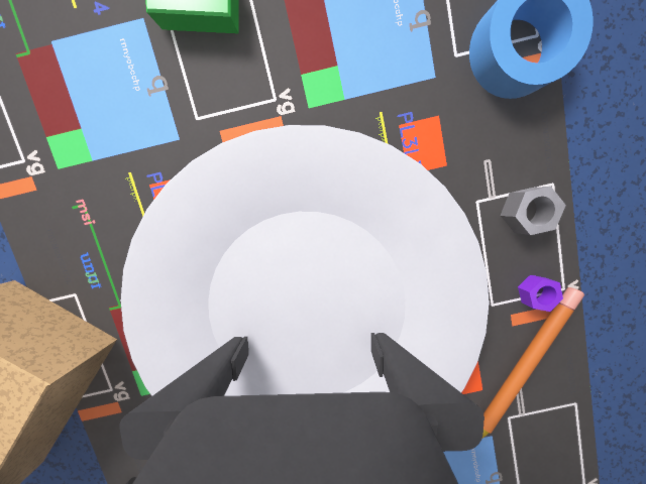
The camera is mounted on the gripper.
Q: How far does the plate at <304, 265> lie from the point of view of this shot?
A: It's roughly 16.8 centimeters from the lens.
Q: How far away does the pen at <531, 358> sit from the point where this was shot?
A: Its depth is about 17.5 centimeters.
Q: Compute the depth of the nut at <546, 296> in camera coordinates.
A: I'd estimate 17.3 centimeters.
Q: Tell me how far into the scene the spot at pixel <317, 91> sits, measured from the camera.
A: It's 15.7 centimeters away.
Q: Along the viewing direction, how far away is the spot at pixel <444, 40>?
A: About 15.4 centimeters from the camera.
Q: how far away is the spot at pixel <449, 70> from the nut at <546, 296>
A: 15.4 centimeters
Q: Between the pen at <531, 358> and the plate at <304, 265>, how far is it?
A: Close to 16.1 centimeters.
